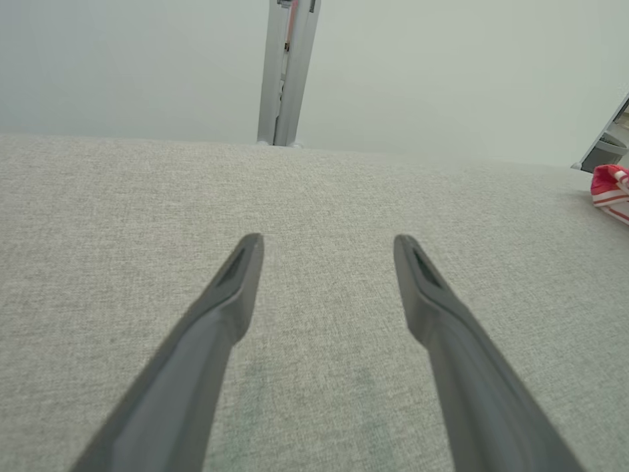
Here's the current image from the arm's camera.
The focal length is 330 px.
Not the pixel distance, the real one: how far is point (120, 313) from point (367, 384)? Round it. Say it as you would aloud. twelve centimetres
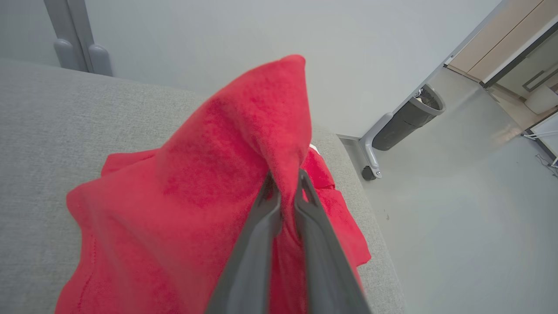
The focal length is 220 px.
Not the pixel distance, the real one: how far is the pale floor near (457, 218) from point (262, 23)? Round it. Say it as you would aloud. one hundred thirty-two centimetres
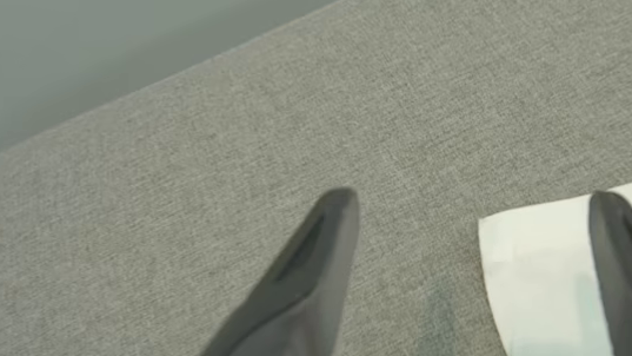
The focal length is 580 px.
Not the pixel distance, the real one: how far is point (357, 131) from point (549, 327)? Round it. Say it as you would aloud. ten centimetres
